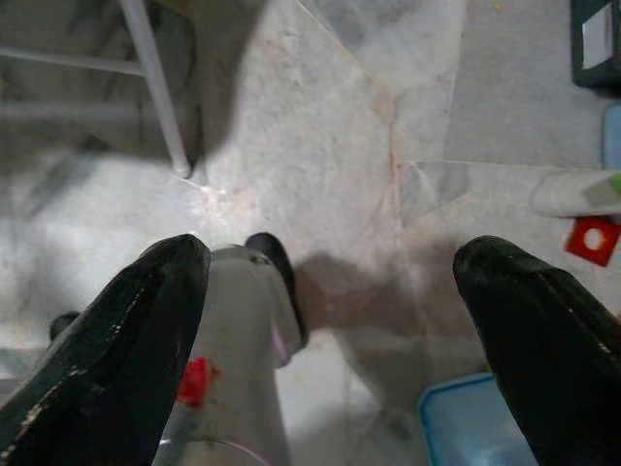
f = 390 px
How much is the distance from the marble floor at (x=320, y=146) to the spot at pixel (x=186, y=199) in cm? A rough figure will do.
22
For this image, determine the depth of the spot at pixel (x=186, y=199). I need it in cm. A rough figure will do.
60
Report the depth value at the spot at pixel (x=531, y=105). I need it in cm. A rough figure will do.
62
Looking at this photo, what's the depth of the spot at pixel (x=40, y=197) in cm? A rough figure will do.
59
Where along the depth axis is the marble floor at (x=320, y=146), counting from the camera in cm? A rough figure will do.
61
